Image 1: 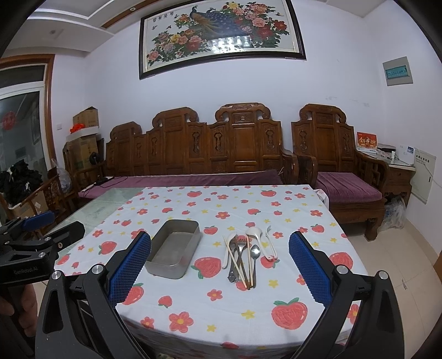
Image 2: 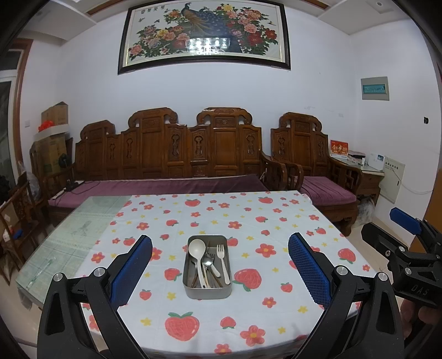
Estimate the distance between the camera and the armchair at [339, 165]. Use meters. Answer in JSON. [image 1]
{"value_m": 1.338}

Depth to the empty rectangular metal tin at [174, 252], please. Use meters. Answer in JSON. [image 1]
{"value_m": 0.484}

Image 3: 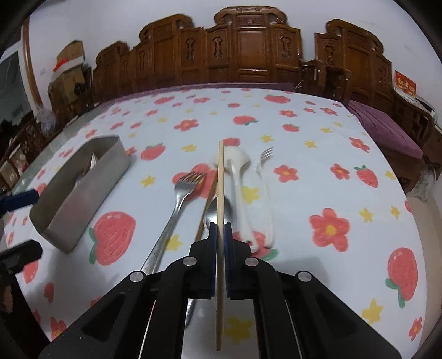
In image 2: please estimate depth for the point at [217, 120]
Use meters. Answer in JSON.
{"value_m": 1.506}

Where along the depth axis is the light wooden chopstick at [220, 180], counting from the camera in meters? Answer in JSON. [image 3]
{"value_m": 0.151}

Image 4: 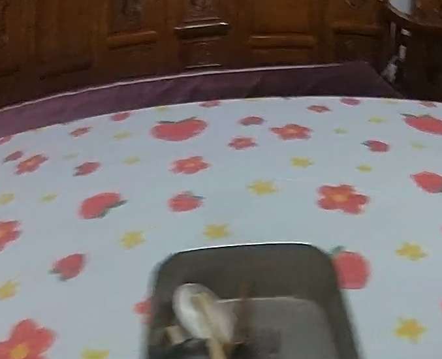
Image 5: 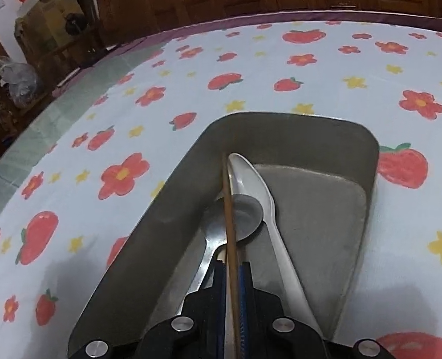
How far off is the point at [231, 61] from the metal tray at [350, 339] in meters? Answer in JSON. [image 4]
{"value_m": 1.149}

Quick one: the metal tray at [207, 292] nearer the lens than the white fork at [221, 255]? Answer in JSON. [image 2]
{"value": true}

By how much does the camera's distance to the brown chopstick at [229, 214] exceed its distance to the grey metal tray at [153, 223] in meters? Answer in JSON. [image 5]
{"value_m": 0.025}

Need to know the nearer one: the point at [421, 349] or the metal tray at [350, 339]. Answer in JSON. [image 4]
{"value": "metal tray at [350, 339]"}

